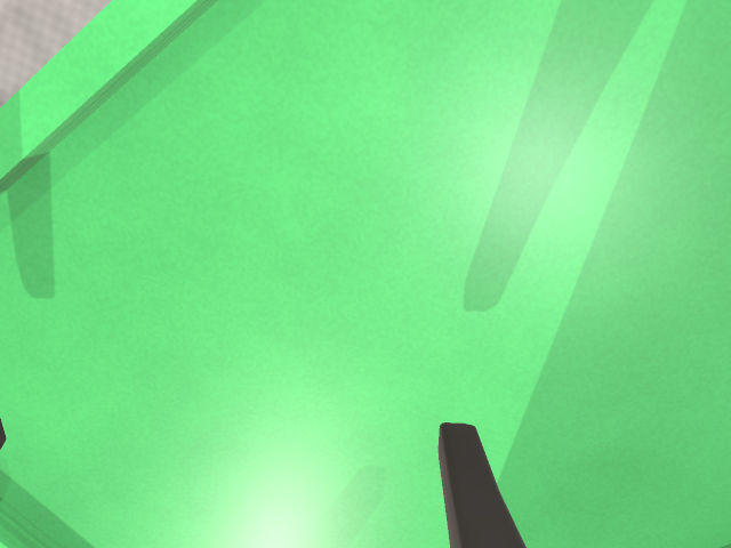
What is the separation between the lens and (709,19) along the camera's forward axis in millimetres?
78

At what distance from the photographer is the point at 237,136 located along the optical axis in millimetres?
87

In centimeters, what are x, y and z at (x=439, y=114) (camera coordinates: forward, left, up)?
(8.5, -1.2, 2.5)

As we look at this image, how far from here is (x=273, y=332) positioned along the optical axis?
101 mm

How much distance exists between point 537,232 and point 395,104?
3.2 centimetres

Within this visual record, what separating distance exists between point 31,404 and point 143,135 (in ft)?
0.205

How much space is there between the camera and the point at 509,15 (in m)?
0.079

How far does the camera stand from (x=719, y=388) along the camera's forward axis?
0.333ft

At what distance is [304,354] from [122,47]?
59 mm

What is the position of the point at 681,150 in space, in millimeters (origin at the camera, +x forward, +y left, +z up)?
(85, -50, 20)

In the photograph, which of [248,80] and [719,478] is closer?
[248,80]

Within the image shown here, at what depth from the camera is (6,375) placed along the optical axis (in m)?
0.107

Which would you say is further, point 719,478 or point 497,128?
point 719,478

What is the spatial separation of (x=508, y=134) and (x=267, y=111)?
0.126 feet

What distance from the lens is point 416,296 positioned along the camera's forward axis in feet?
0.317

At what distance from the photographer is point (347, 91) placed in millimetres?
84

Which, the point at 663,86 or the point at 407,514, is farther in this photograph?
the point at 407,514
